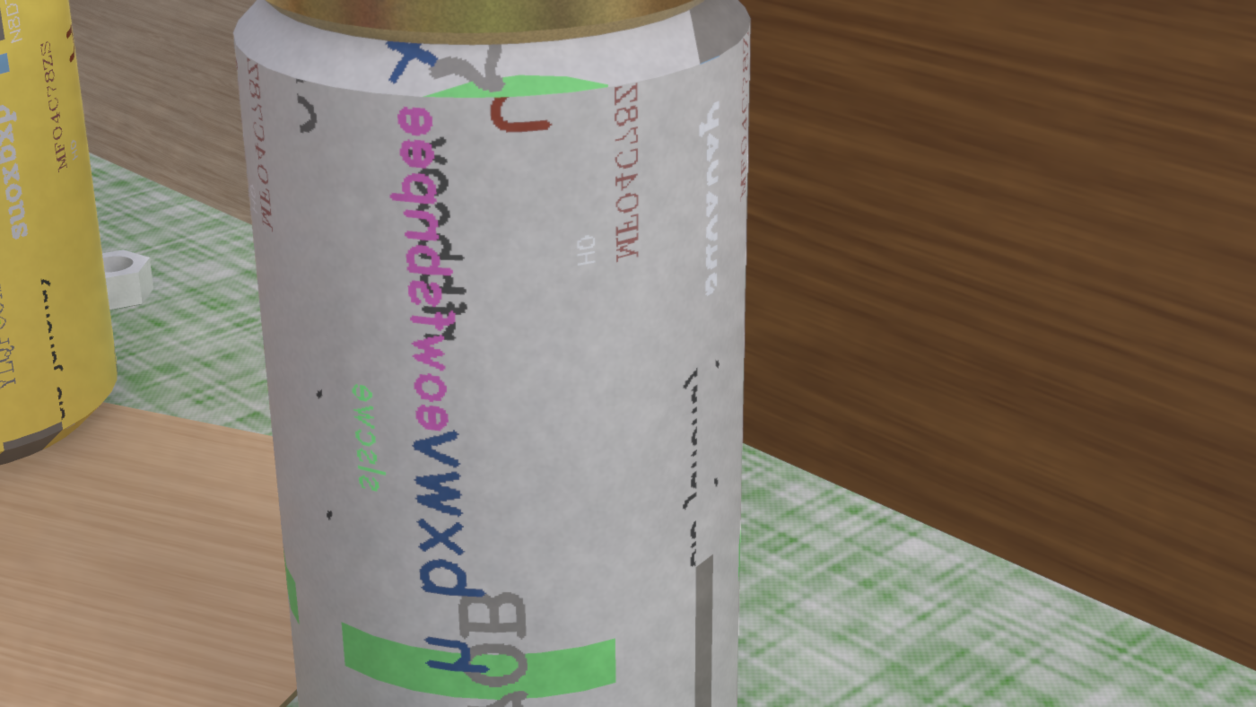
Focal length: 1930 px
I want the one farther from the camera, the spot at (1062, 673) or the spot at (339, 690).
spot at (1062, 673)
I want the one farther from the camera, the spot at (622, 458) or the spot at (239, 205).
spot at (239, 205)
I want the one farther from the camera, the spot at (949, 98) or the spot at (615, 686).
spot at (949, 98)
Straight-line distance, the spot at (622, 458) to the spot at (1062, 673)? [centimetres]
11.0
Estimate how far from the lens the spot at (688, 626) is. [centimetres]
27.2
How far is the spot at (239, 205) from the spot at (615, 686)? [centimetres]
225.6
